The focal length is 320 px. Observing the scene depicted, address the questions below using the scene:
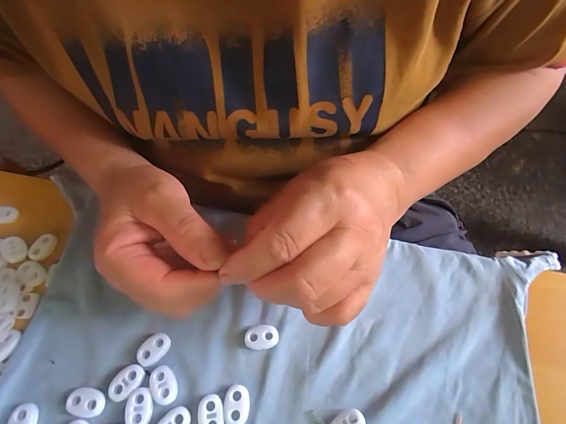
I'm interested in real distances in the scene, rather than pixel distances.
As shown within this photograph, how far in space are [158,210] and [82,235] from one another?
0.115m

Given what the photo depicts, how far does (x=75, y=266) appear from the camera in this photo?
243 millimetres

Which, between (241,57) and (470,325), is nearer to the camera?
(241,57)

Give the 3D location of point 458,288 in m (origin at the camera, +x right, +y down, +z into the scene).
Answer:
(0.131, 0.057, 0.241)

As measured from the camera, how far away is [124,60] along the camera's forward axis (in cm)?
20.0

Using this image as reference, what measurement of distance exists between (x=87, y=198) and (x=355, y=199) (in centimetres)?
23.0

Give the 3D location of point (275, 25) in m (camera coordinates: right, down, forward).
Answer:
(-0.004, -0.107, 0.185)

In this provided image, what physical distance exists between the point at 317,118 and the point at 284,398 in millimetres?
179

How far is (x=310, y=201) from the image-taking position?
15.6cm

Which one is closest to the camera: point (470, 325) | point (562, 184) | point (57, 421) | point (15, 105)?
point (57, 421)

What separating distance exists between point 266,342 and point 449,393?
12.0cm

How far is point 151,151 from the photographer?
25.7 cm

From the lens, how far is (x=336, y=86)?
20.2 cm

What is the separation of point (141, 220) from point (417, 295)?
0.642ft

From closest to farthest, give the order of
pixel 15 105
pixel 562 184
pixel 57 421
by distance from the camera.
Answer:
pixel 57 421 < pixel 15 105 < pixel 562 184

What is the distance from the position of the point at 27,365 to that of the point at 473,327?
0.975 feet

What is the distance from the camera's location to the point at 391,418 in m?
0.195

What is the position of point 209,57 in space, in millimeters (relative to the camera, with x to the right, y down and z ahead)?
(-45, -96, 200)

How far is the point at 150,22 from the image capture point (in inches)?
7.39

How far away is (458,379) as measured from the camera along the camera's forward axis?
0.208 metres

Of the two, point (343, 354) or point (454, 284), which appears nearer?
point (343, 354)

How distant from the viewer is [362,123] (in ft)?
0.726

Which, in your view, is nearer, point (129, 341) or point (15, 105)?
point (129, 341)
